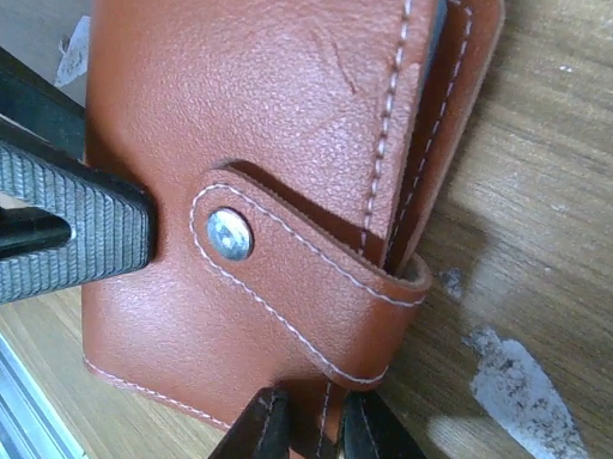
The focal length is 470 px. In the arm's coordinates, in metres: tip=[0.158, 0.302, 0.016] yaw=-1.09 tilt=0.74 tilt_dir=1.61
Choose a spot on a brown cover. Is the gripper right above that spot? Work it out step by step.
Brown cover: pixel (254, 89)
Spot straight below the gripper: (317, 412)
Gap right in the picture ~ 0.002 m
Gap up in the picture ~ 0.061 m
Picture right, in the arm's axes = (cos(yaw), sin(yaw)) = (cos(-1.09), sin(-1.09)) = (0.462, -0.887)
Picture up, in the arm's axes = (-sin(yaw), cos(yaw)) = (0.887, 0.462)
Move = gap right * picture right + gap up * picture up = 0.002 * (0.462, -0.887) + 0.061 * (0.887, 0.462) = (0.055, 0.026) m
Goal = tip + move = (0.158, 0.302) + (0.055, 0.026) = (0.213, 0.328) m
Length of the move = sqrt(0.055**2 + 0.026**2) = 0.061 m
Lined up (within 0.02 m)? 0.061 >= 0.02, so no
